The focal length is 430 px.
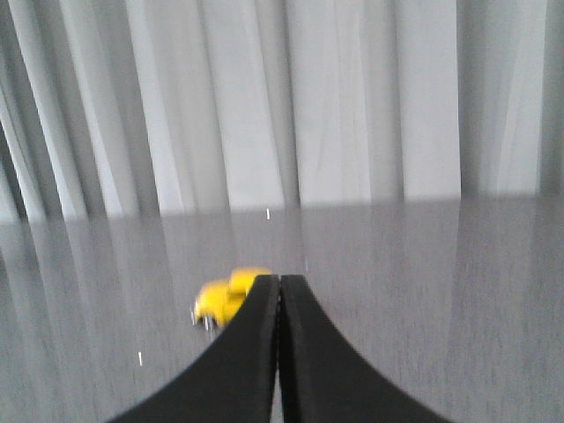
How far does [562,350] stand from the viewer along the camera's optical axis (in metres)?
0.361

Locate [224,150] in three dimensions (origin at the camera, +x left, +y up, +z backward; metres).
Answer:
(0.099, 0.092, -0.785)

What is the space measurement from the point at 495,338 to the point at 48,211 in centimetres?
78.9

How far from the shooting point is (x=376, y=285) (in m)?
0.490

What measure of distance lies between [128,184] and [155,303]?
386 mm

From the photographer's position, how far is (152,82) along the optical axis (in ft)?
2.438

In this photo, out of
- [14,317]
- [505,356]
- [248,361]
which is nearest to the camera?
[248,361]

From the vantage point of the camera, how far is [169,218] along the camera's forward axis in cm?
78.7

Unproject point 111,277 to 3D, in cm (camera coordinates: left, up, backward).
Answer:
(21.7, -9.8, -56.4)

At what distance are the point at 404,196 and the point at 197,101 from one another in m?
0.405

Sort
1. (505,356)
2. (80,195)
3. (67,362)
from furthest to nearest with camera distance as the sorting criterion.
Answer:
(80,195)
(67,362)
(505,356)

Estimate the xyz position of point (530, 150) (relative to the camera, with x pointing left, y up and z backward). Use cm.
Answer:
(-42.2, 8.6, -73.4)

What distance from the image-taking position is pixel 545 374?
0.336 metres

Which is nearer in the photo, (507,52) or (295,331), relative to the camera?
(295,331)

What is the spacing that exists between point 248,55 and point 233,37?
39mm

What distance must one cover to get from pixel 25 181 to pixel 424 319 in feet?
2.431

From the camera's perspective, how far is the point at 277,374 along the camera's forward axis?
107mm

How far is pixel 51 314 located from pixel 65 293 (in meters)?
0.046

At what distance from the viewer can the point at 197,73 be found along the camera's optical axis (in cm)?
74.9

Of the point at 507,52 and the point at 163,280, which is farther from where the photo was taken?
the point at 507,52

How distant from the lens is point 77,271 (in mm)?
587

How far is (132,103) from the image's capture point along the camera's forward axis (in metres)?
0.783
